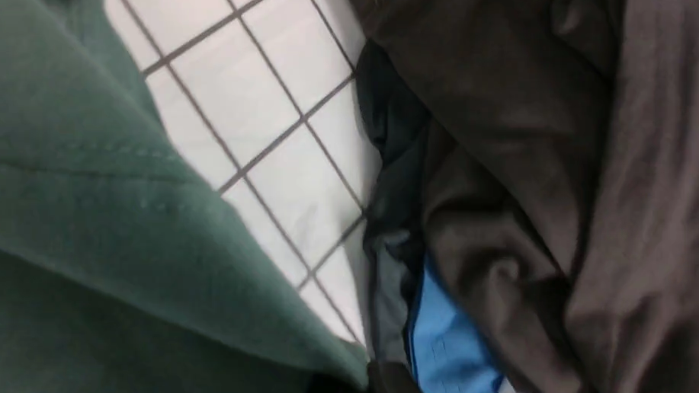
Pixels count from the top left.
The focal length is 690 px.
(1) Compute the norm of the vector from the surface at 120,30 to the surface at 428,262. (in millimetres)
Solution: 152
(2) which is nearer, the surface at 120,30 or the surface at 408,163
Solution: surface at 120,30
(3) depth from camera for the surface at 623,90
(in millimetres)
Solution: 242
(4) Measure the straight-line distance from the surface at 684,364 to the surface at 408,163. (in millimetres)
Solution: 138
